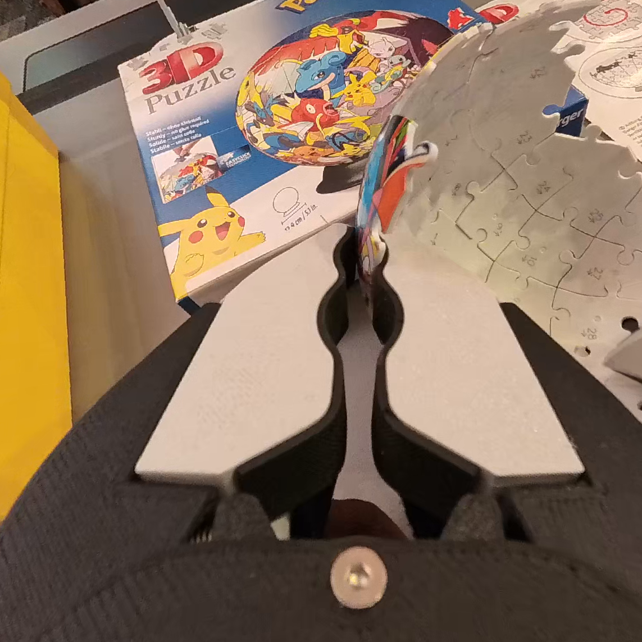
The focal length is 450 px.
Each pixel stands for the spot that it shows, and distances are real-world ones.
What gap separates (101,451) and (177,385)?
0.046 feet

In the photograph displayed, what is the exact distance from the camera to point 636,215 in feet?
0.497

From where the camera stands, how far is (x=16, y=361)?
204 mm

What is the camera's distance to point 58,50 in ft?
1.423

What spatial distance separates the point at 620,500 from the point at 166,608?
56 mm

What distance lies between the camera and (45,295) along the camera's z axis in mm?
247

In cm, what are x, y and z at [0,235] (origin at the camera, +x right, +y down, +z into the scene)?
(-15.0, -4.4, 22.7)

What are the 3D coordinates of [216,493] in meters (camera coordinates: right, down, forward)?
(-0.013, 0.022, 0.067)

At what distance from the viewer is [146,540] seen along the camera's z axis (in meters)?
0.062

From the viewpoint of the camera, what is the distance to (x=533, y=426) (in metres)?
0.069

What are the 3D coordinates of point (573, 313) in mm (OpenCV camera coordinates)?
(97, -4, 164)

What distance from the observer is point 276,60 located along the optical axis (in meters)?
0.238

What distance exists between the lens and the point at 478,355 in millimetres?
81

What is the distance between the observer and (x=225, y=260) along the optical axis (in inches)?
7.29
